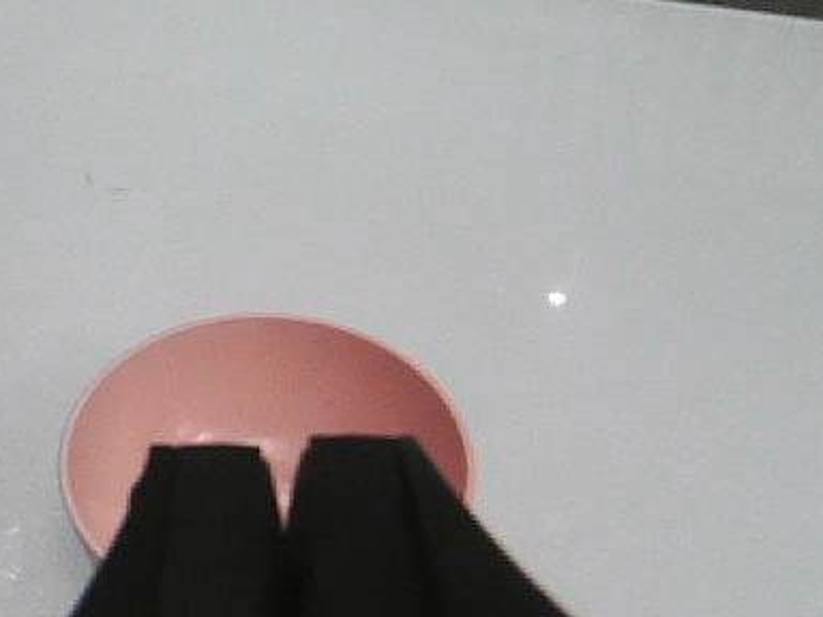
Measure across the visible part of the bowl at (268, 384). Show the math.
Actual span ~ 13.3 cm
Edges: (63, 451), (442, 392)
Apparent span = sqrt((442 - 63)**2 + (451 - 392)**2) = 384 px
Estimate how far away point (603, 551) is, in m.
0.389
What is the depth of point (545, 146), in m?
0.633
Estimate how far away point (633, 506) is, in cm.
40.7
